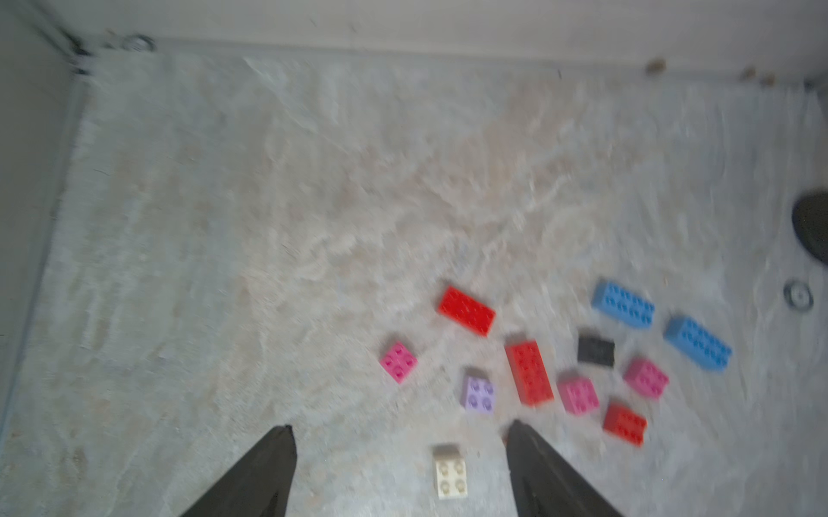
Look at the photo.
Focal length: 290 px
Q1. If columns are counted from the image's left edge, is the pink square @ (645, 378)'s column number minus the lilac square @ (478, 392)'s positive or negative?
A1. positive

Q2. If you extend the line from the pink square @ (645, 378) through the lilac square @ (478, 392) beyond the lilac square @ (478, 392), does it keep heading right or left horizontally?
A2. left

